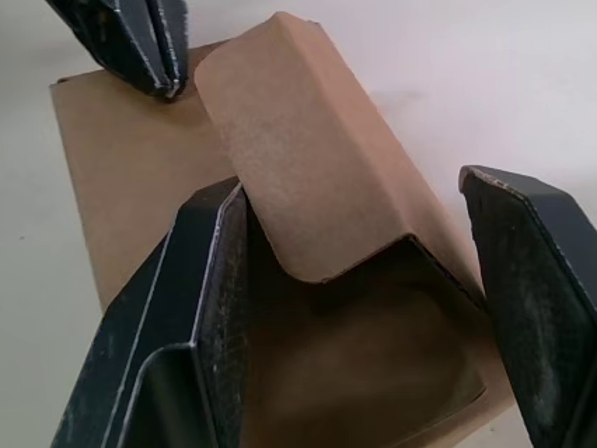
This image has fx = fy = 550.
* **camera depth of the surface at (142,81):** 11.7 cm
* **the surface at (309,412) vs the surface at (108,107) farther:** the surface at (108,107)
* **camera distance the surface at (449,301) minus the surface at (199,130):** -2.8 cm
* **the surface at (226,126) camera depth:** 9.9 cm
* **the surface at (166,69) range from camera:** 11.8 cm
